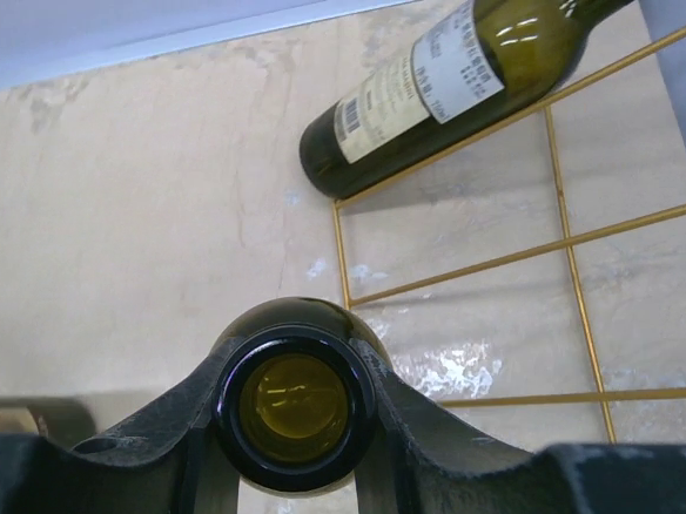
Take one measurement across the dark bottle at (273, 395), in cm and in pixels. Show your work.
Real size ≈ 3.1 cm
Opposite edges: (216, 395), (372, 395)
Size in the image = 372 - 216 = 156 px
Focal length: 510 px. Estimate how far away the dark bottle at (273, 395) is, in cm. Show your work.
Distance from the camera = focal length × real size / size in the image = 510 × 3.1 / 156 = 10.1 cm
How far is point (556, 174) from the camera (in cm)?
43.0
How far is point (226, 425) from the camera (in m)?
0.100
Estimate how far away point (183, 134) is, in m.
0.496
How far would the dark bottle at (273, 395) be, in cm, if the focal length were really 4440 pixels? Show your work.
Distance from the camera = focal length × real size / size in the image = 4440 × 3.1 / 156 = 88.2 cm
